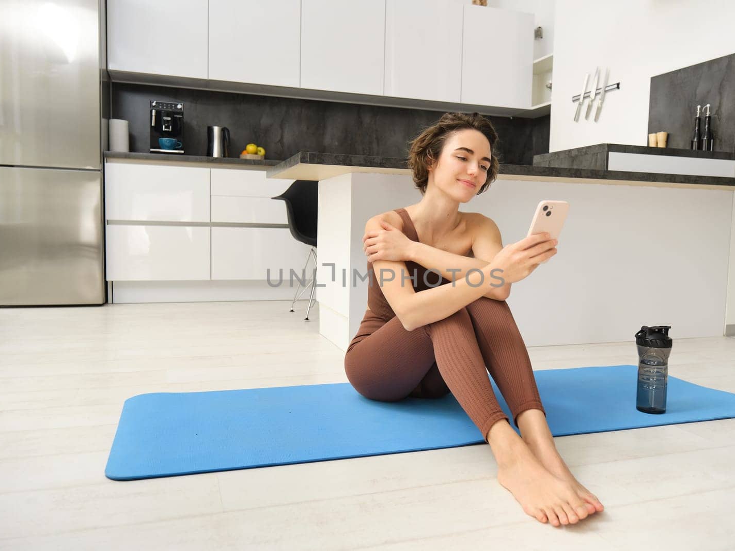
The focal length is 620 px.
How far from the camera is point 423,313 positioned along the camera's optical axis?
1.52m

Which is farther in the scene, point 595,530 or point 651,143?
point 651,143

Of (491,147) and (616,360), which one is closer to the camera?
(491,147)

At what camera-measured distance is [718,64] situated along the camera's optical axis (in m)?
3.40

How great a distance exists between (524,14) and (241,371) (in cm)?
413

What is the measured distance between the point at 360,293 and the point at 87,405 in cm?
120

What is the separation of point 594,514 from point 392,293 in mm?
689

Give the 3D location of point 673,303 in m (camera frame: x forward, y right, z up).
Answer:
(3.25, 1.62, -0.15)

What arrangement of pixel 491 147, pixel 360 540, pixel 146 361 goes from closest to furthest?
pixel 360 540, pixel 491 147, pixel 146 361

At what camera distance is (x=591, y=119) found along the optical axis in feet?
14.4

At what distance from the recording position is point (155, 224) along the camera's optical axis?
14.1ft

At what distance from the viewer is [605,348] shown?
2946mm

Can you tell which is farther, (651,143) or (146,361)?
(651,143)

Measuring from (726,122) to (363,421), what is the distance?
2856mm

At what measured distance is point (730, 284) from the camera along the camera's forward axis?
3385mm

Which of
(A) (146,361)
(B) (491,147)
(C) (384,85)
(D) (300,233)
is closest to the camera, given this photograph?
(B) (491,147)

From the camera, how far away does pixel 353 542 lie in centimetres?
113

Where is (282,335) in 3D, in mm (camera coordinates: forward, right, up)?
(3192, -436, -307)

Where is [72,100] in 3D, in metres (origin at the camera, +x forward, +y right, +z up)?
(3.91, -1.83, 1.09)

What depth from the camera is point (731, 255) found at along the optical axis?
3378mm

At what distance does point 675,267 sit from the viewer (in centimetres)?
324

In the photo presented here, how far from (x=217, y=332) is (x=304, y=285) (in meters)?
1.53

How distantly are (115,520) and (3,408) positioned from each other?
92 cm
